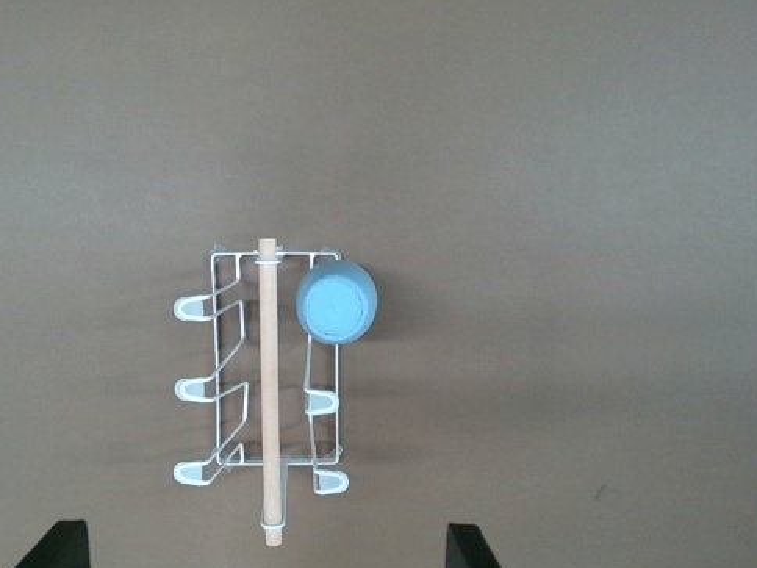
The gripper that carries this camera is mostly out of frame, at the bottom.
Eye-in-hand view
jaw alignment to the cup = right 3.6 centimetres, then up 5.9 centimetres
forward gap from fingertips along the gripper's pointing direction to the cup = 32.6 centimetres
